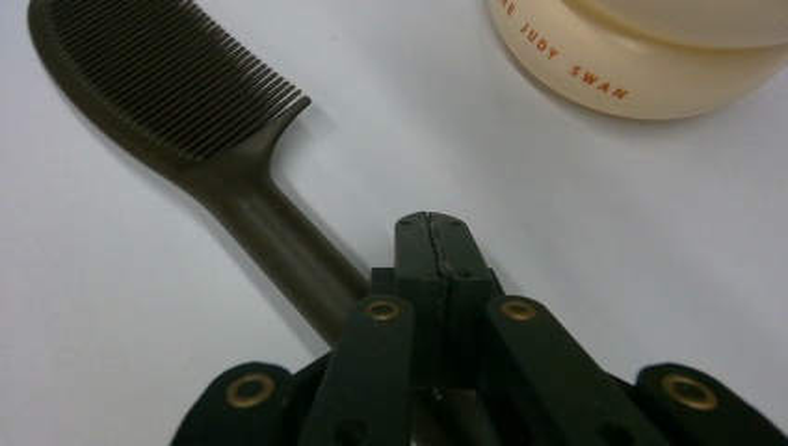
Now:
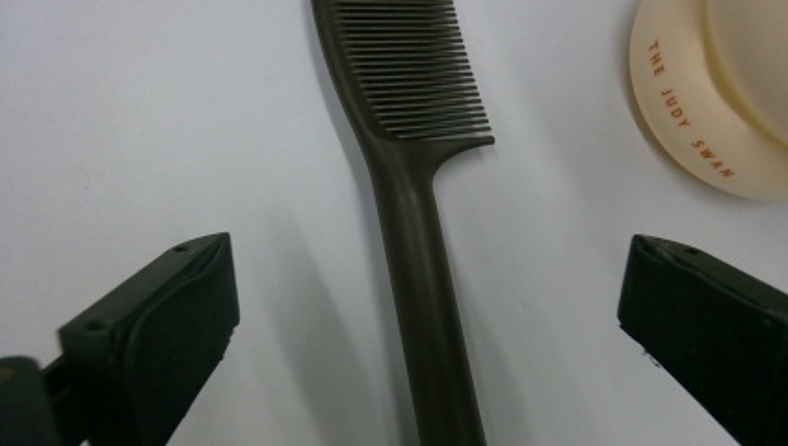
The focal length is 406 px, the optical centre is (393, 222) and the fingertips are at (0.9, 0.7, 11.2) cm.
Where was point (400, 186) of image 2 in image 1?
[237, 195]
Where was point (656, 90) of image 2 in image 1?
[516, 28]
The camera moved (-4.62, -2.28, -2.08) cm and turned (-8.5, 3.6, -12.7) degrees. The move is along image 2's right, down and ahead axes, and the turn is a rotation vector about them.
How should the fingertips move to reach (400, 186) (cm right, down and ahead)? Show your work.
Match in image 1: (237, 195)
Lens distortion: small
Corrected for the turn = (237, 195) rotated by (8.5, -3.6, 12.7) degrees = (220, 94)
Shift in x = 220 - 400 = -180 px
Pixels from centre = 220 - 393 = -173 px
Depth = (focal length * move right - pixels from centre * move ahead) / shift = (406 * (-4.62) - (-173) * (-2.08)) / (-180) = (-1875.72 - 359.84) / (-180) = -2235.56 / (-180) = 12.4 cm
Right of the camera = (x - centre x) * depth / focal length = (400 - 393) * 12.4 / 406 = 0.2 cm
Down from the camera = (y - centre y) * depth / focal length = (186 - 222) * 12.4 / 406 = -1.1 cm
Offset = (right, down, depth) - fingertips = (0.2, -1.1, 12.4) - (0.9, 0.7, 11.2) = (-0.7, -1.8, 1.2) cm
Between the fingers? no
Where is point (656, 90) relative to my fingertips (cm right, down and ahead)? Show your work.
Match in image 1: (516, 28)
Lens distortion: small
Corrected for the turn = (516, 28) rotated by (8.5, -3.6, 12.7) degrees = (546, -14)
Shift in x = 546 - 656 = -110 px
Pixels from centre = 546 - 393 = 153 px
Depth = (focal length * move right - pixels from centre * move ahead) / shift = (406 * (-4.62) - 153 * (-2.08)) / (-110) = (-1875.72 - (-318.24)) / (-110) = -1557.48 / (-110) = 14.2 cm
Right of the camera = (x - centre x) * depth / focal length = (656 - 393) * 14.2 / 406 = 9.2 cm
Down from the camera = (y - centre y) * depth / focal length = (90 - 222) * 14.2 / 406 = -4.6 cm
Offset = (right, down, depth) - fingertips = (9.2, -4.6, 14.2) - (0.9, 0.7, 11.2) = (8.3, -5.3, 3.0) cm
Between the fingers? no
